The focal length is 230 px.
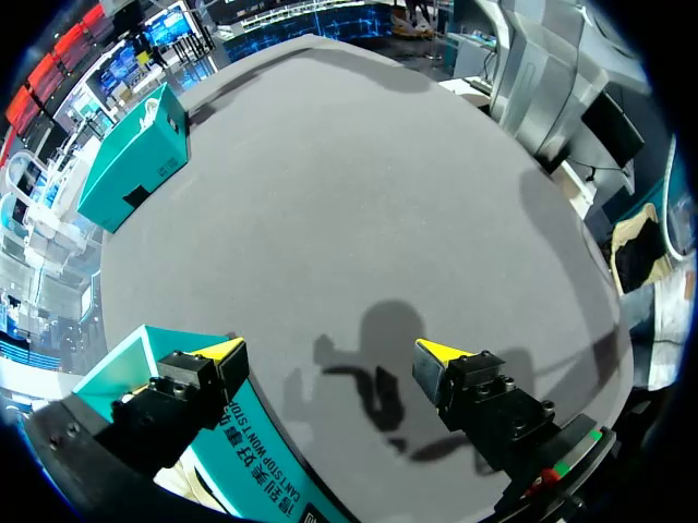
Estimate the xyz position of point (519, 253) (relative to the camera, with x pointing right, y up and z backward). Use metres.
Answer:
(0.252, 0.011, -0.256)

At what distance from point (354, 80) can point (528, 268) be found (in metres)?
0.53

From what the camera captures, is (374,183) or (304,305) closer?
(304,305)

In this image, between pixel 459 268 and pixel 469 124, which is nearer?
pixel 459 268

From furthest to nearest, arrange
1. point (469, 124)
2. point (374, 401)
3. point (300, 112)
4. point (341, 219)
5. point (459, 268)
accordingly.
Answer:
point (300, 112), point (469, 124), point (341, 219), point (459, 268), point (374, 401)

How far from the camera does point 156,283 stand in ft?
1.00

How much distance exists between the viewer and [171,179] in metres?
0.39

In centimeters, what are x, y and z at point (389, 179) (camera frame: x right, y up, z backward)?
(7.0, 11.9, -31.6)

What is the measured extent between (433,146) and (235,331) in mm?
411

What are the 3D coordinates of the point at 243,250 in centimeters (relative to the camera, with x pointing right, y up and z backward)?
(-13.8, 1.5, -30.4)

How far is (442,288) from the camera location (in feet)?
0.84

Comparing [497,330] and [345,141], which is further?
[345,141]

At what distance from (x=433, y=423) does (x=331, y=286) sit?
0.21 metres

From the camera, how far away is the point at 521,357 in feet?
0.69

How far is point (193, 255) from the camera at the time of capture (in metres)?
0.31

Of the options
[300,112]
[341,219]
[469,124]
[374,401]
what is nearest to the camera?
[374,401]

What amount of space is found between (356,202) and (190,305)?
0.940 feet

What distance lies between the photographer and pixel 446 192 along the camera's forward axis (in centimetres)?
29.9

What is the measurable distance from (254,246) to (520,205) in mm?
412

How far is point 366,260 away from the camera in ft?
0.92

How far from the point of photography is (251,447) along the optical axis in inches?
6.18

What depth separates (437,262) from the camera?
26.8cm

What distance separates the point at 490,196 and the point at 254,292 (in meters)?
0.37
